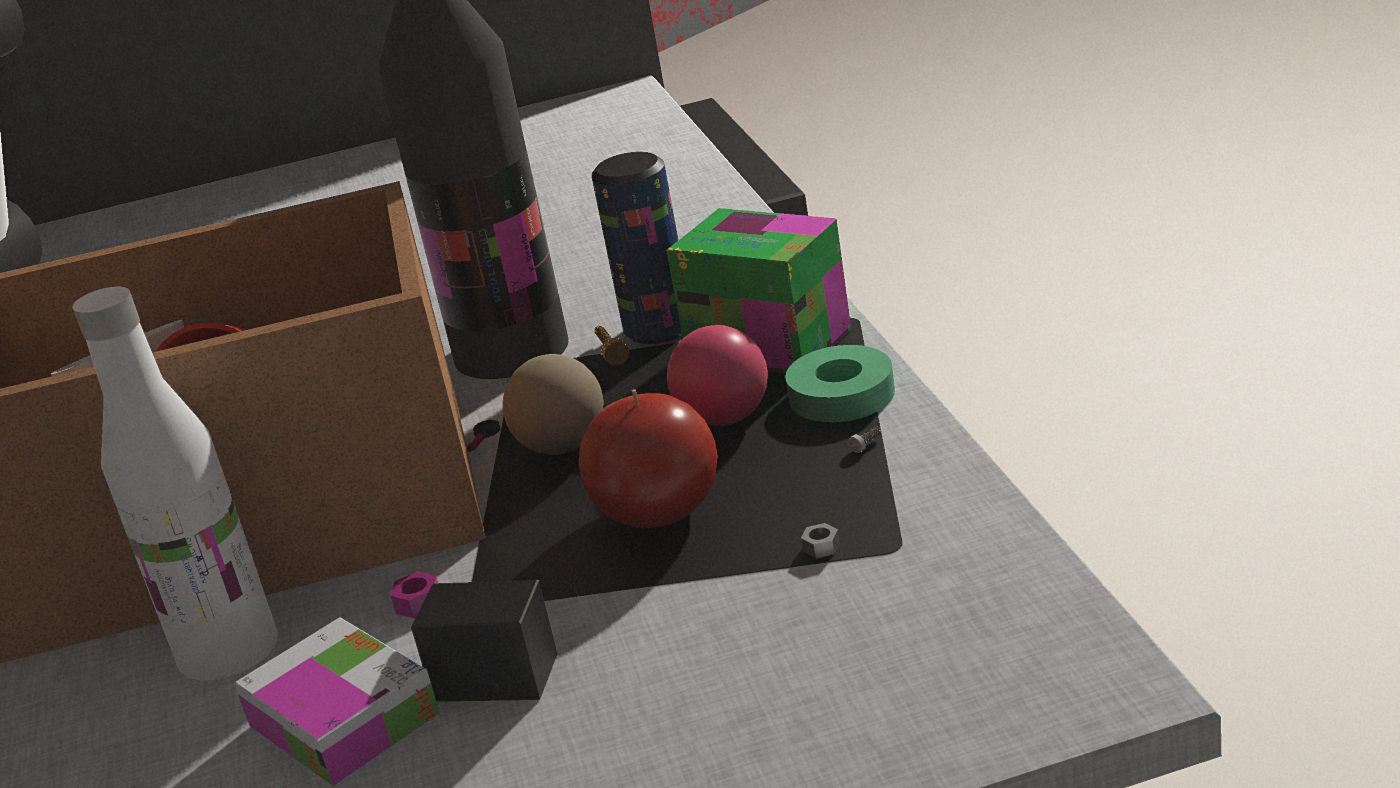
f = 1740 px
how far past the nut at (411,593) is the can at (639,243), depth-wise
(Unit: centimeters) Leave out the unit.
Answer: 20.1
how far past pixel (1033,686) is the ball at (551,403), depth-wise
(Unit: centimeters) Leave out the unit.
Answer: 24.2
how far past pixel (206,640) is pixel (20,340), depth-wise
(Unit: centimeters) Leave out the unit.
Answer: 17.3
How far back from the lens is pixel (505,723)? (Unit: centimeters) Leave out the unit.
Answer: 92.4
